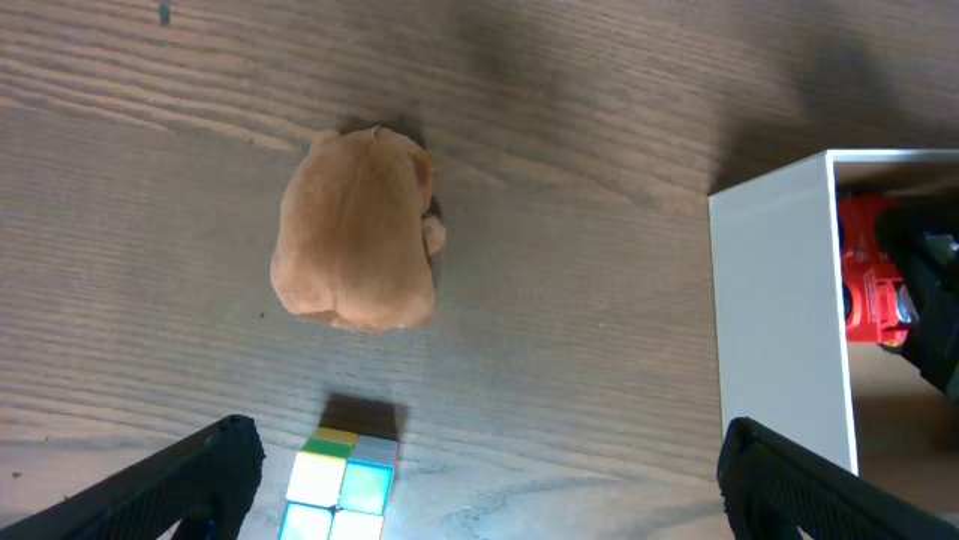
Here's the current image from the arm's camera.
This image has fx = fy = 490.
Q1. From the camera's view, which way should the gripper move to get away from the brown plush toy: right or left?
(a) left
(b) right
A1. b

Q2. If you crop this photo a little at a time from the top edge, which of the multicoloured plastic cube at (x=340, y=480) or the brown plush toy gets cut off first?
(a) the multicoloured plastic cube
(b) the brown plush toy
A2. b

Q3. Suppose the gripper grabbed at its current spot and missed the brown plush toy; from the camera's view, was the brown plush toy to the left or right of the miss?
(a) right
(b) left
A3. b

